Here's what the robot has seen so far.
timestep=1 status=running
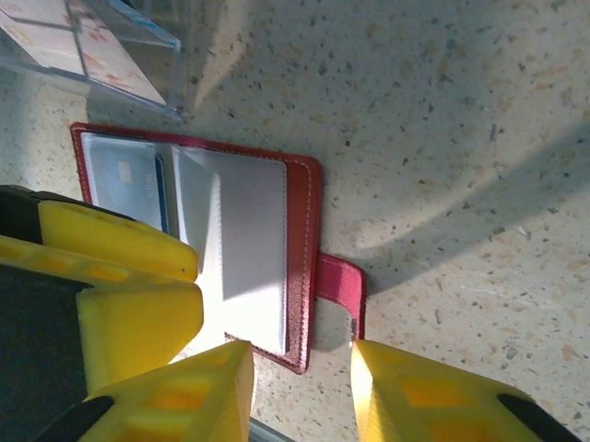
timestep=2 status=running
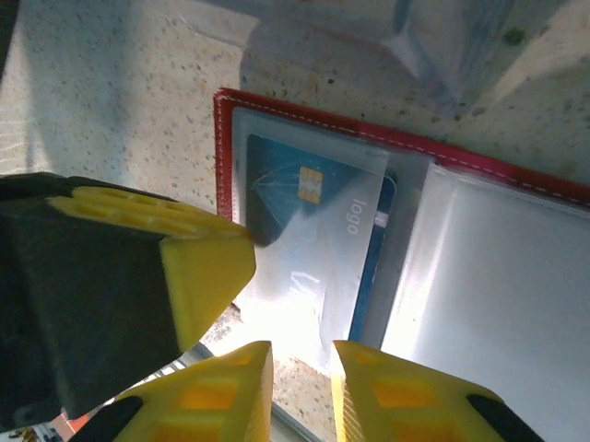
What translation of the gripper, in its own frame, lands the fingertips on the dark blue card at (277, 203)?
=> 0.3 in to the left, 1.0 in up, 1.8 in forward
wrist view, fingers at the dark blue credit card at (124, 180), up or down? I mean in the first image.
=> Up
